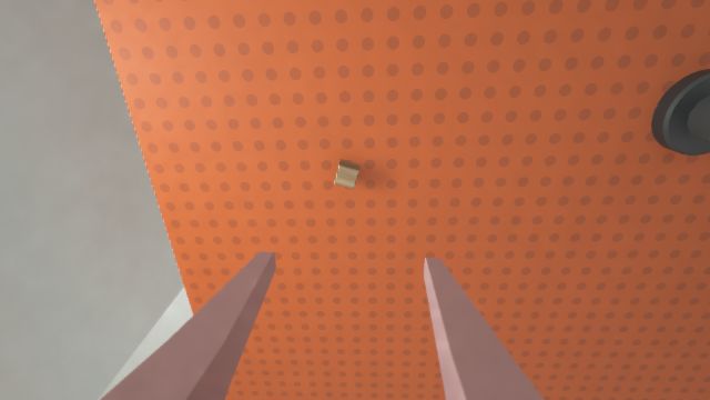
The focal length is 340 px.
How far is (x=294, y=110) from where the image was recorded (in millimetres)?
396

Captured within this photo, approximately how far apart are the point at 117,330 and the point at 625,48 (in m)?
0.960

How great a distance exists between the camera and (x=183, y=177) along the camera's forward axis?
43.8 centimetres

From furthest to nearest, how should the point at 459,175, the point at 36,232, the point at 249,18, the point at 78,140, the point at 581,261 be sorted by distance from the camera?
the point at 78,140, the point at 36,232, the point at 581,261, the point at 459,175, the point at 249,18

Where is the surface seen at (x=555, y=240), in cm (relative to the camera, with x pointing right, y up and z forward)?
(26.8, -5.4, 45.3)

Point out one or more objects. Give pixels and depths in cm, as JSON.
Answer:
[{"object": "block", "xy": [347, 173], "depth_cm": 39.9}]

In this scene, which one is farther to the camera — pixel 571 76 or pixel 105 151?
pixel 105 151

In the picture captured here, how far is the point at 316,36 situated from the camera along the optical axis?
0.361 m

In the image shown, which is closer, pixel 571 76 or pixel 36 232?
pixel 571 76

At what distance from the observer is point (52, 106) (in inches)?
22.65

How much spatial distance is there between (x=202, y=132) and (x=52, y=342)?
0.481 meters

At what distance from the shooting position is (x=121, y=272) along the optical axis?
2.381ft

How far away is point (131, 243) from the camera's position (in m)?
0.757

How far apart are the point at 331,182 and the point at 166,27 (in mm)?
246

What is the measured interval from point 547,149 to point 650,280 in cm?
26.2

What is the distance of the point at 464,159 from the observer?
41.1 centimetres

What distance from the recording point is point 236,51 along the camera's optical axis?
371 mm

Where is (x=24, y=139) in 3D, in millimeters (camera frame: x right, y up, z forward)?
(-515, 94, 529)
